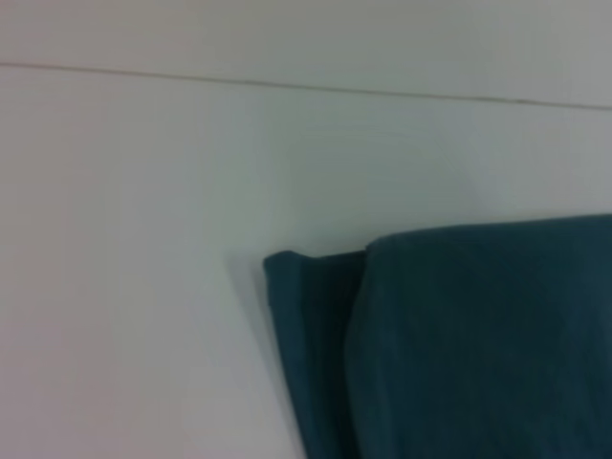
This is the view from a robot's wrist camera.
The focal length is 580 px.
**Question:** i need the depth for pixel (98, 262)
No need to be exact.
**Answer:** That's 22cm.

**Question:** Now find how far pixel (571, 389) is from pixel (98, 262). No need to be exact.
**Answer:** Somewhere around 20cm.

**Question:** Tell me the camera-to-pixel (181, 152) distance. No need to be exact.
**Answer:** Roughly 26cm from the viewpoint.

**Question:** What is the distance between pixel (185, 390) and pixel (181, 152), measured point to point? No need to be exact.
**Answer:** Looks like 11cm.

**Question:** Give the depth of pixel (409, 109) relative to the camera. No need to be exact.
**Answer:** Looks like 33cm.

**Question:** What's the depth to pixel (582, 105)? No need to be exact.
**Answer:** 38cm or so.

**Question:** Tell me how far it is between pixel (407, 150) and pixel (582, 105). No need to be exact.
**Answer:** About 15cm.

